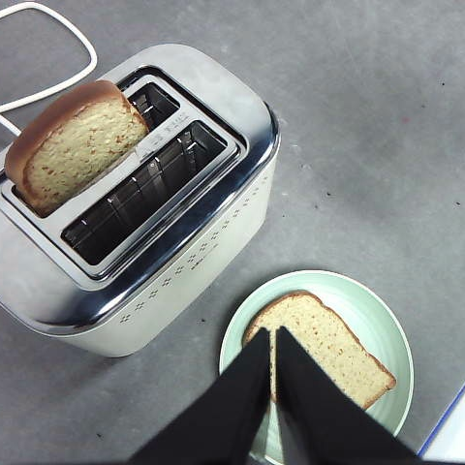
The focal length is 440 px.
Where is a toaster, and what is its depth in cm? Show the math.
Location: (199, 252)
Opposite edges: (6, 310), (246, 84)
Apparent span = √((246 - 6)² + (310 - 84)²) = 330 px
Actual span ≈ 25.0 cm
Distance from the camera = focal length · actual span / apparent span = 440 · 25.0 / 330 = 33.3 cm
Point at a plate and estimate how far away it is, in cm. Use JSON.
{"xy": [383, 310], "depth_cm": 45.9}
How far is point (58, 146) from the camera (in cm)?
31.0
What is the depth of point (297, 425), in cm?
8.2
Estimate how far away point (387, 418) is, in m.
0.44
